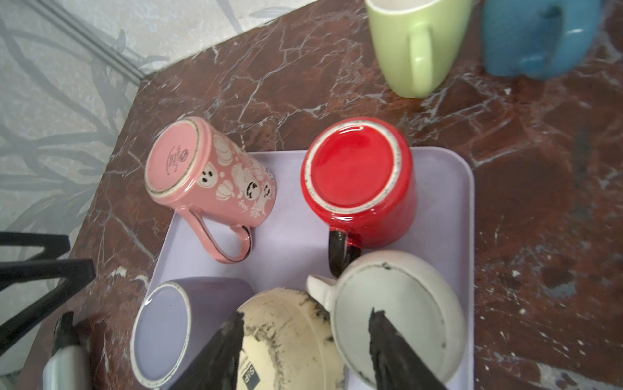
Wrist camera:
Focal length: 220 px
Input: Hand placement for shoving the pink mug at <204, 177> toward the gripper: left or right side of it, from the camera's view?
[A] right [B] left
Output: B
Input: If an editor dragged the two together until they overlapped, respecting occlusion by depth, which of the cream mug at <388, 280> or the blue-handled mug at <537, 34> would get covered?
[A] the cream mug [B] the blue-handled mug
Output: B
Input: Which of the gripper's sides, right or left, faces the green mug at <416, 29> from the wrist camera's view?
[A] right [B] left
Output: A
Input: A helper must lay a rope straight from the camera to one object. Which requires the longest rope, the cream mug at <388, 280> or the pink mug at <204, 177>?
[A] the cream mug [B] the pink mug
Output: B
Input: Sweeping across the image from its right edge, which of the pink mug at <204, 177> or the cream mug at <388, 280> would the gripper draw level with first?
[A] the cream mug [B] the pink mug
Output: A
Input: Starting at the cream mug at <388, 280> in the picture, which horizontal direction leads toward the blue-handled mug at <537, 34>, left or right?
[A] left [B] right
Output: B
